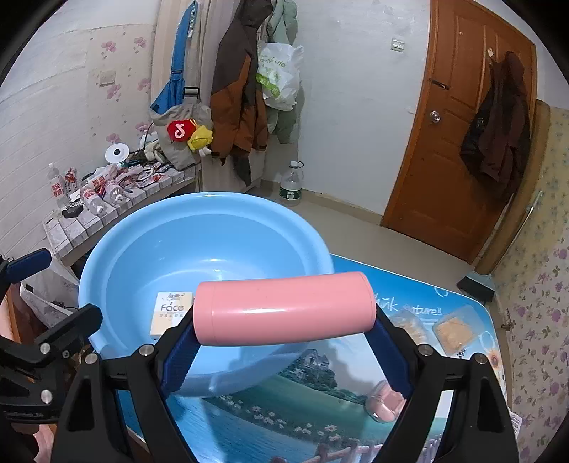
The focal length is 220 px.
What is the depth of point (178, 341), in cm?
7.6
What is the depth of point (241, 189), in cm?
147.4
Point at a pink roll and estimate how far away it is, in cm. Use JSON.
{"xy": [279, 311], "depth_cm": 9.3}
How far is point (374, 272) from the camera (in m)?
0.345
